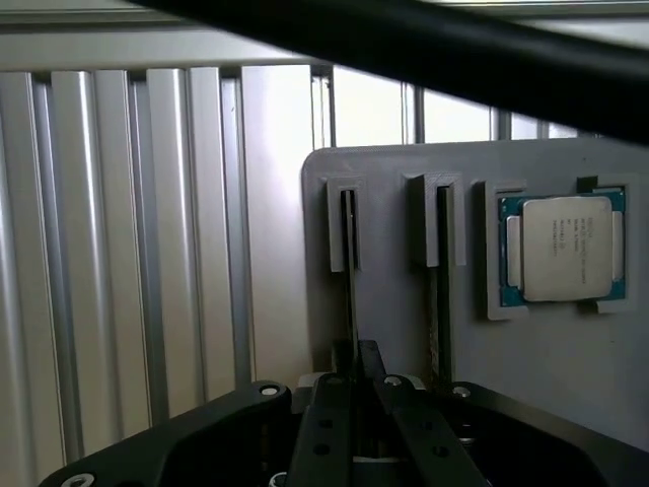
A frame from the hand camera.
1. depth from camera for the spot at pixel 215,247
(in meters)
0.18 m
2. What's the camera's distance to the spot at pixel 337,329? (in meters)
0.17 m
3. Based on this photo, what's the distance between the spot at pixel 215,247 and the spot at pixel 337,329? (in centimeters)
6 cm
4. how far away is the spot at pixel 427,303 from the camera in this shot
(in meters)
0.17 m
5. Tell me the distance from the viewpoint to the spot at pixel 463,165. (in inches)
7 in
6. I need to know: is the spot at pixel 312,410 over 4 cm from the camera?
yes
